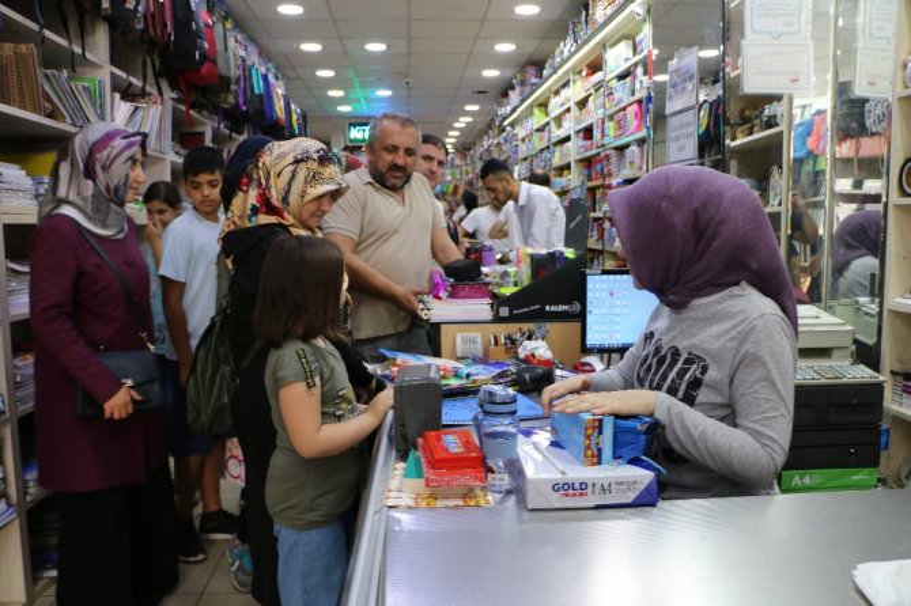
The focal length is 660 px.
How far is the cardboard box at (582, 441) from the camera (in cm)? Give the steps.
Opposite edges: (553, 438), (613, 438)
True span ≈ 10.4 cm
Span in the image = 613 - 553 = 60 px
Distance = focal length · true span / span in the image = 660 · 10.4 / 60 = 114.4 cm
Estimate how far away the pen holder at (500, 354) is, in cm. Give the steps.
Opposite edges: (487, 352), (517, 353)
True span ≈ 10.7 cm
Span in the image = √((517 - 487)² + (353 - 352)²) = 30 px
Distance = focal length · true span / span in the image = 660 · 10.7 / 30 = 235.4 cm
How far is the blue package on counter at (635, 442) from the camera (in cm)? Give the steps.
Opposite edges: (627, 417), (627, 462)
True span ≈ 8.0 cm
Span in the image = 462 - 417 = 45 px
Distance = focal length · true span / span in the image = 660 · 8.0 / 45 = 117.3 cm
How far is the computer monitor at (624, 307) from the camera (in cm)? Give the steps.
Opposite edges: (619, 270), (619, 353)
True span ≈ 28.5 cm
Span in the image = 353 - 270 = 83 px
Distance = focal length · true span / span in the image = 660 · 28.5 / 83 = 226.6 cm
